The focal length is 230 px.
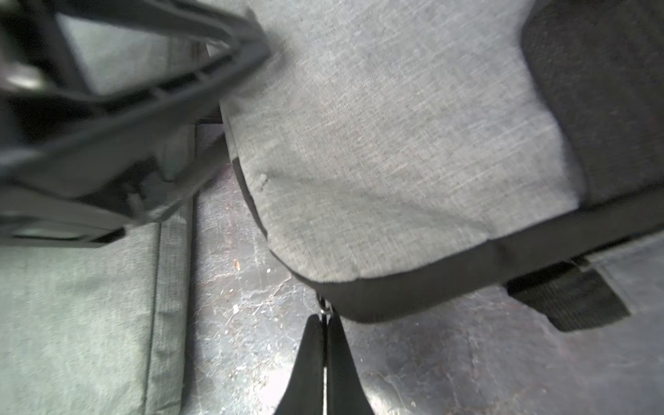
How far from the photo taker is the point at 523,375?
0.314 feet

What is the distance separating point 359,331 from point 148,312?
0.120 meters

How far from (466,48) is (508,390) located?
13.2cm

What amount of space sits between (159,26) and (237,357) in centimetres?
16.0

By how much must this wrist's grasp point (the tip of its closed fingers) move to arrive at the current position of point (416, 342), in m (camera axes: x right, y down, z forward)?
(0.042, 0.011, 0.015)

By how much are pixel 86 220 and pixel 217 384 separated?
0.113m

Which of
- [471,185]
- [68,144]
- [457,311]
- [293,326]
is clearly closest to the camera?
[68,144]

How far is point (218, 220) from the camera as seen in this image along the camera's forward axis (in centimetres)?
16.5

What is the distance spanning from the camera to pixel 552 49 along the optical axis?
0.272ft

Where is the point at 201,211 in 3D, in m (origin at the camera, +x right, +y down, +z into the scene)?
(-0.093, 0.006, 0.172)

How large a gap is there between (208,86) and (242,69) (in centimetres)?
1.7

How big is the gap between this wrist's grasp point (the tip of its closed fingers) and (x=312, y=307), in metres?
0.037

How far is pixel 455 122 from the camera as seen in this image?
9.0 centimetres

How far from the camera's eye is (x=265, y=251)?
0.148m

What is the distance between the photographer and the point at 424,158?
0.299 feet

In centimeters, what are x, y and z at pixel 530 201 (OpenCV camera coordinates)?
(6.9, -0.1, 7.8)

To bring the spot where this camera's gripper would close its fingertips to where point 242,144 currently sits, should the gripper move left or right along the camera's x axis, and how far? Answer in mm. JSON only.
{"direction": "left", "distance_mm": 43}

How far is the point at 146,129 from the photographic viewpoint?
3.02 inches

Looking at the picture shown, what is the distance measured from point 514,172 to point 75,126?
0.443ft

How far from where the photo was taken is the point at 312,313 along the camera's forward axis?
130mm

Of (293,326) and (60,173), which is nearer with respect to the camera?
(60,173)

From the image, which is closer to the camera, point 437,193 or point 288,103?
point 437,193

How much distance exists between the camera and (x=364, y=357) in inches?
4.61

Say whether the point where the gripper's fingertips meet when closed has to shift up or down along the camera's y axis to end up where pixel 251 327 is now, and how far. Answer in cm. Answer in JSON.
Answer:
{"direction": "down", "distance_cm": 2.0}

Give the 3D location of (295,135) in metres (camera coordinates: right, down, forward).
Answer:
(-0.015, -0.030, 0.112)

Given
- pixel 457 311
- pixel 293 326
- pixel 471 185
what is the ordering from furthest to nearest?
1. pixel 293 326
2. pixel 457 311
3. pixel 471 185

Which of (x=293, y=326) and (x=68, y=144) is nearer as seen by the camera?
(x=68, y=144)
